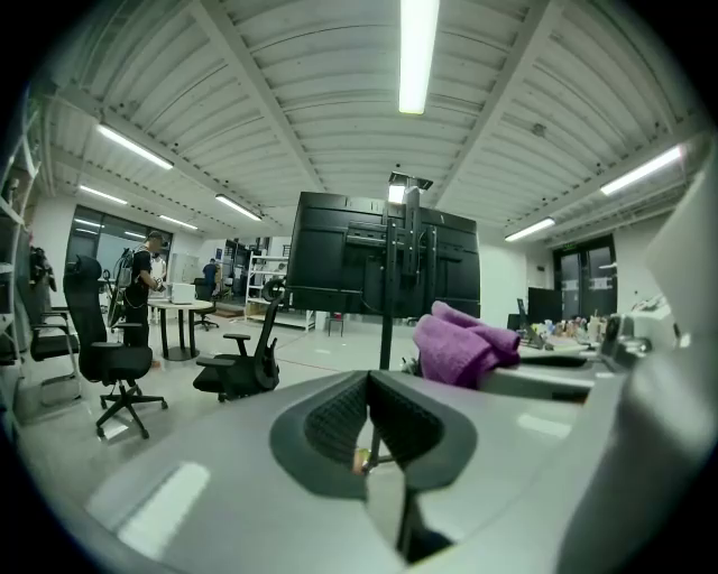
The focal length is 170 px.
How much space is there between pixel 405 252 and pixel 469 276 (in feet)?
1.657

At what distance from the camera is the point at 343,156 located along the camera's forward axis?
6.411 feet

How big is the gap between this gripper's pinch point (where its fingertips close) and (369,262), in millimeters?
805

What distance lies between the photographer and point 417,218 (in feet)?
2.853

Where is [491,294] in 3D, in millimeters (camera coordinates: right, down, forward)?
(2763, 168, 3107)

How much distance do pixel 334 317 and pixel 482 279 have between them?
3.423 meters

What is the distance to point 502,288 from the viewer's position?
10.176 feet

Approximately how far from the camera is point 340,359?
101.23 inches

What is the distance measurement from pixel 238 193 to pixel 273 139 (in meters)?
1.870

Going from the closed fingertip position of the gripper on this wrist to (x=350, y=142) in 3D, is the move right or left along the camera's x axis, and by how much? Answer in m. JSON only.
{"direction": "left", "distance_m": 0.152}

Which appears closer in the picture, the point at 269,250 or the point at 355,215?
the point at 355,215

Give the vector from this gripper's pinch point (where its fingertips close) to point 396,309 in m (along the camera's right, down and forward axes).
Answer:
(0.174, 0.072, 0.776)

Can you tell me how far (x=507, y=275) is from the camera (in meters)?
3.110

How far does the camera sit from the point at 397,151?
1.781 metres

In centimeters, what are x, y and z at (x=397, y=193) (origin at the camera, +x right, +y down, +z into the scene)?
(47.2, -124.8, 207.7)

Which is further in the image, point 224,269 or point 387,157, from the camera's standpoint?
point 224,269

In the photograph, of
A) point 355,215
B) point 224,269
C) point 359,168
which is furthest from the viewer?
point 224,269

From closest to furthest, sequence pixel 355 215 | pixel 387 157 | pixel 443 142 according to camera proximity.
pixel 355 215
pixel 443 142
pixel 387 157

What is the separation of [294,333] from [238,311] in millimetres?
2507

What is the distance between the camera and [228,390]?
0.779 meters

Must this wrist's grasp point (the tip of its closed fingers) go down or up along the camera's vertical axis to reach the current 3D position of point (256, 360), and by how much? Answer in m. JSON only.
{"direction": "down", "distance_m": 0.438}

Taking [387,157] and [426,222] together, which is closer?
[426,222]

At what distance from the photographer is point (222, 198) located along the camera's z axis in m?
2.258

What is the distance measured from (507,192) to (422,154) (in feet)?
5.224

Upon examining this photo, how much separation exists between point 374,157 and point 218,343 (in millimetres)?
3902

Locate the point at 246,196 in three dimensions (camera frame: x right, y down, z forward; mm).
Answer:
(-2456, -1904, 2932)

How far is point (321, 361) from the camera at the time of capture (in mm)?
2418
